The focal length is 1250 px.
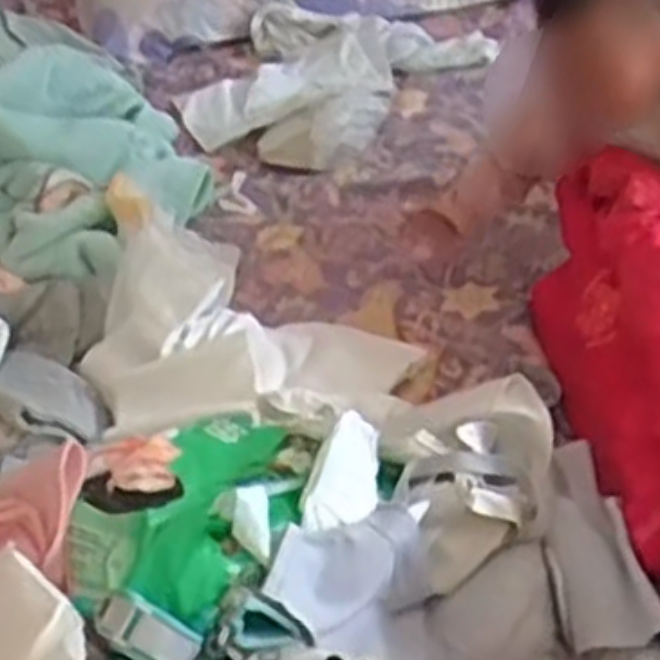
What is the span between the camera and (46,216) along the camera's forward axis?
1.50 m

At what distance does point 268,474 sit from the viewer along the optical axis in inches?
43.53

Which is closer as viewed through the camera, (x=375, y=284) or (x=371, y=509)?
(x=371, y=509)

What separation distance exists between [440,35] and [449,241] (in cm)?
41.0

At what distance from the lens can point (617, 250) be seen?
1.32m

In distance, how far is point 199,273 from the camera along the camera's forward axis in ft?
4.57

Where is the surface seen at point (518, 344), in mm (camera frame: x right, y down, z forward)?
(222, 17, 1477)

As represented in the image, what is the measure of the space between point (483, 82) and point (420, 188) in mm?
259

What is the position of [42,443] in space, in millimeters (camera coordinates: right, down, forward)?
(-283, 112, 1220)

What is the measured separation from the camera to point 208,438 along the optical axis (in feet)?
3.81

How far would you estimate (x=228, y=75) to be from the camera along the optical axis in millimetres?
1871

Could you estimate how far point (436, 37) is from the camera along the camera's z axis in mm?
1866

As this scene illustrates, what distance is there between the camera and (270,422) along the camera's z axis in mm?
1216

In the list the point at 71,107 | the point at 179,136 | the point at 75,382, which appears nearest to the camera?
the point at 75,382

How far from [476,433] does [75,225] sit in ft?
1.93

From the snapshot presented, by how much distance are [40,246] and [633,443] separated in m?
0.75

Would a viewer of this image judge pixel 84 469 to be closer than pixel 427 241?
Yes

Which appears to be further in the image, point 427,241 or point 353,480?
point 427,241

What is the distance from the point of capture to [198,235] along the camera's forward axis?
5.238 feet

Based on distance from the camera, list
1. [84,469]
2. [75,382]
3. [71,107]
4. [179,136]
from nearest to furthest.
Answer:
1. [84,469]
2. [75,382]
3. [71,107]
4. [179,136]

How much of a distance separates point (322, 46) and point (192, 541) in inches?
39.37

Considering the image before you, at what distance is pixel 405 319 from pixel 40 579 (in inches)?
26.11

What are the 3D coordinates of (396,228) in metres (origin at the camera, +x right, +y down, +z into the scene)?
(0.088, -0.134, 1.646)
